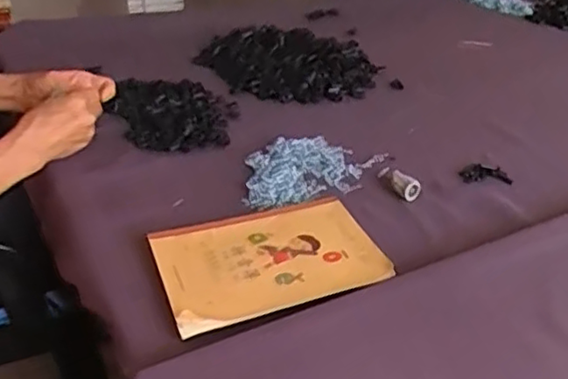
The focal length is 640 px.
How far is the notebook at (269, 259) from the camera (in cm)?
63.6
